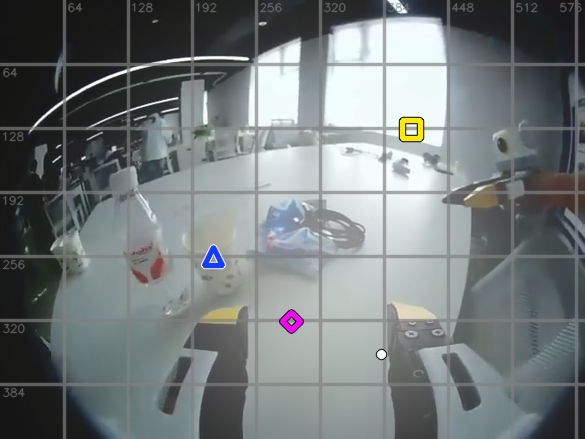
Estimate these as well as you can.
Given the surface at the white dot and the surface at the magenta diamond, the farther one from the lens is the surface at the magenta diamond.
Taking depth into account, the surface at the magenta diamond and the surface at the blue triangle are 0.111m apart.
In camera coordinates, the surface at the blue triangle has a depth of 0.179m.
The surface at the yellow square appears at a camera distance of 1.904m.
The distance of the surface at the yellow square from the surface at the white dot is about 2.437m.
